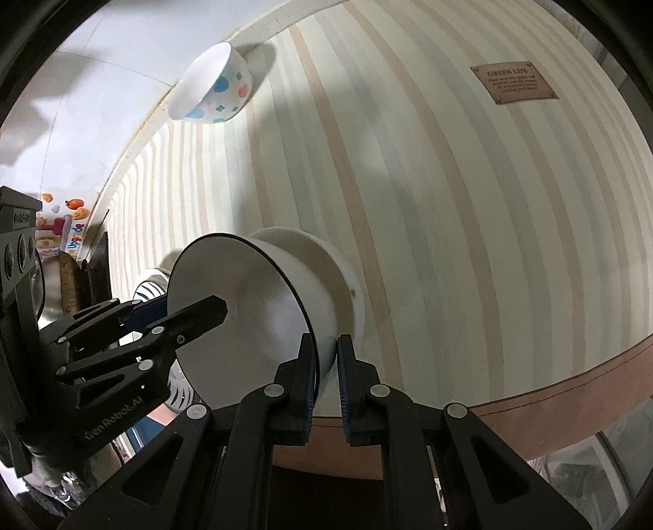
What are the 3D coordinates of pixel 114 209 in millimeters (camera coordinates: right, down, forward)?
(-525, -171, 447)

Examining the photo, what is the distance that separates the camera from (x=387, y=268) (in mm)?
184

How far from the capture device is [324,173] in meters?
0.20

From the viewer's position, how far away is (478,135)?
143 mm

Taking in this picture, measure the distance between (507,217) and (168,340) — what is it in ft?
0.73

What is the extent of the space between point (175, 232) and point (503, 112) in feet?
1.30

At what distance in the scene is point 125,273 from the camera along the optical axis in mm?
406

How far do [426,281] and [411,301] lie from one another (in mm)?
19

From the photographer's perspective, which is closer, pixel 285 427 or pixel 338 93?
pixel 285 427

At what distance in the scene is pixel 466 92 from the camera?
140mm

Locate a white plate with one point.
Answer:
[347,281]

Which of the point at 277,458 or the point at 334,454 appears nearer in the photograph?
the point at 334,454

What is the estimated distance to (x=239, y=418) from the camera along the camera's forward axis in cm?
6.3

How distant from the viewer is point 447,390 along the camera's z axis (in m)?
0.17

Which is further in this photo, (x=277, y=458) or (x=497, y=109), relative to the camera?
(x=277, y=458)

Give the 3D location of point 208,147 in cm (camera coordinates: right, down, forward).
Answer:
(-15.0, -16.8, 26.9)

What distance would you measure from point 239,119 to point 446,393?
352 mm

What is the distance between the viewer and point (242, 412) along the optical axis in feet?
0.22
